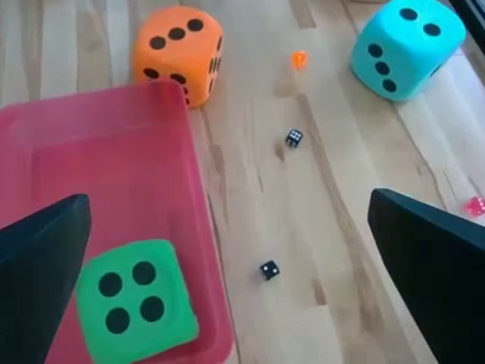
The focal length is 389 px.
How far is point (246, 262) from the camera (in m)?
0.364
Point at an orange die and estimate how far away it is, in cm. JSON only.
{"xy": [178, 49], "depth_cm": 38.4}
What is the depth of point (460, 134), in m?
0.418
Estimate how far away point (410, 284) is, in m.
0.090
